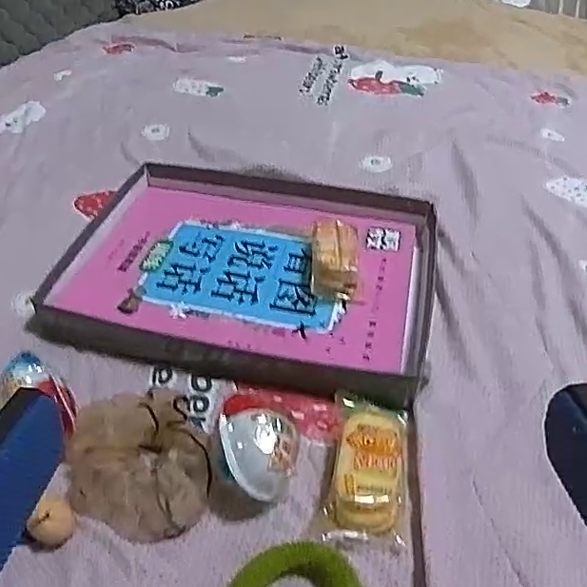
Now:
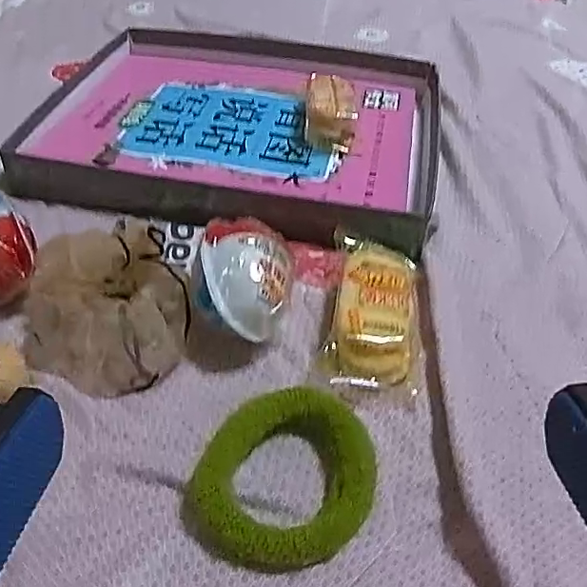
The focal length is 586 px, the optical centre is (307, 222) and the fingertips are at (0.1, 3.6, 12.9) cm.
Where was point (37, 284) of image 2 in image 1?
[79, 448]
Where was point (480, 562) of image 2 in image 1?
out of view
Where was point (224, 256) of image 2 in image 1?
[238, 432]
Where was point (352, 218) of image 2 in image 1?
[352, 377]
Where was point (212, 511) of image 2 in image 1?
out of view
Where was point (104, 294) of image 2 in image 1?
[136, 452]
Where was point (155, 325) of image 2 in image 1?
[181, 481]
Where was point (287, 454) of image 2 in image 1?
out of view
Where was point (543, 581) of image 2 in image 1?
out of view
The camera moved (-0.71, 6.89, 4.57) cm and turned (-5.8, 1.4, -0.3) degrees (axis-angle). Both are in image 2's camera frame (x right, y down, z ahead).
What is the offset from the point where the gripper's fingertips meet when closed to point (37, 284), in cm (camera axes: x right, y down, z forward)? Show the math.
Same point in image 1: (79, 448)
Lens distortion: too large to triangulate
Depth: about 27.1 cm
Right of the camera: about -13.6 cm
Down from the camera: about 3.1 cm
Offset = (right, down, depth) - fingertips = (-13.6, 3.1, 27.1) - (0.1, 3.6, 12.9) = (-13.7, -0.5, 14.2) cm
Between the fingers? no
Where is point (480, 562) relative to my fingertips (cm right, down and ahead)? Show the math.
Same point in image 1: out of view, so can't triangulate
Depth: about 20.5 cm
Right of the camera: about 7.2 cm
Down from the camera: about 14.0 cm
Offset = (right, down, depth) - fingertips = (7.2, 14.0, 20.5) - (0.1, 3.6, 12.9) = (7.1, 10.4, 7.6) cm
Between the fingers? no
